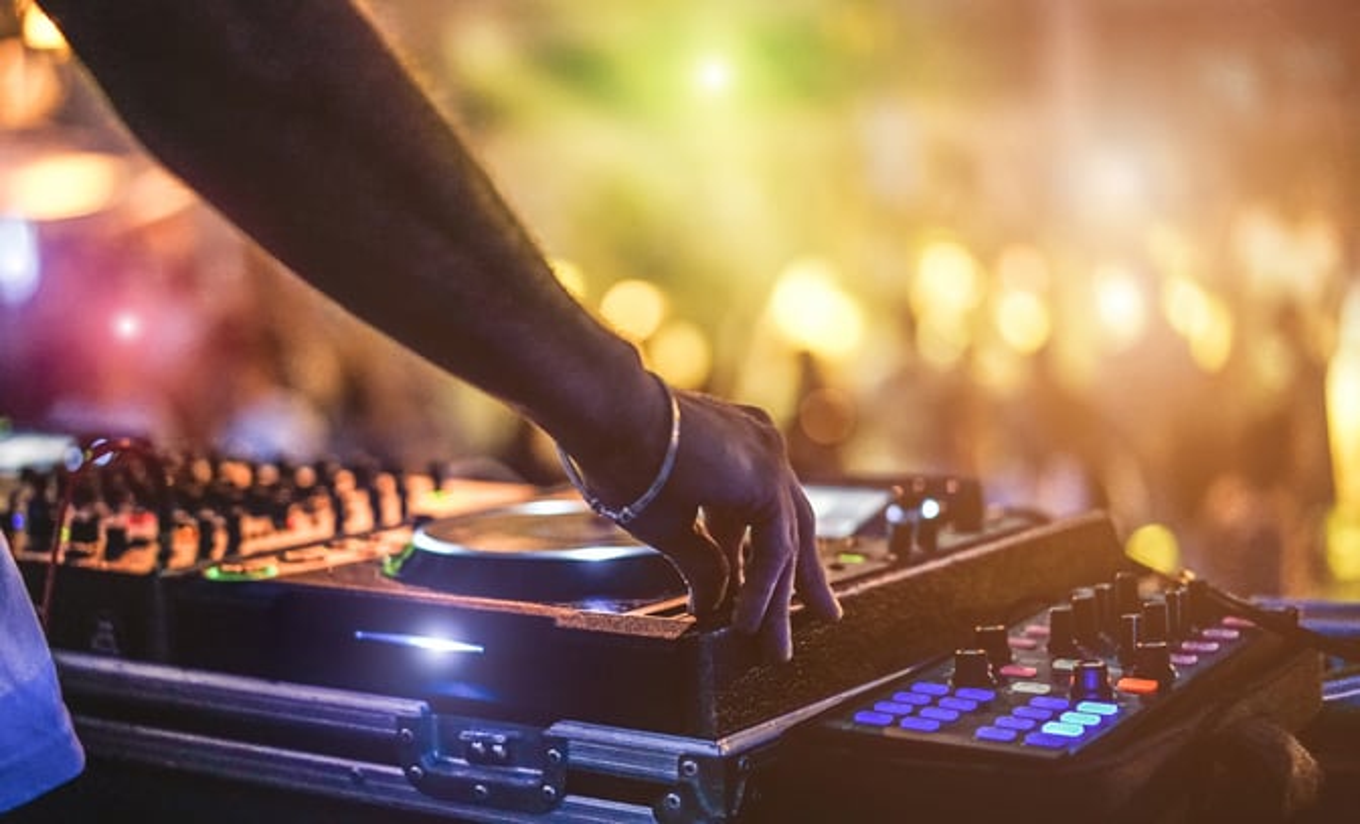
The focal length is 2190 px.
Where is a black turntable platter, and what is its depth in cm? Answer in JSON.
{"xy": [537, 557], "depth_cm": 134.3}
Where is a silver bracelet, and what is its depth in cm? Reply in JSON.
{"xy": [652, 488], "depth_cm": 118.2}
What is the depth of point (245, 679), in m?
1.408
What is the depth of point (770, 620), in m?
1.230
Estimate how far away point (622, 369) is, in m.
1.170
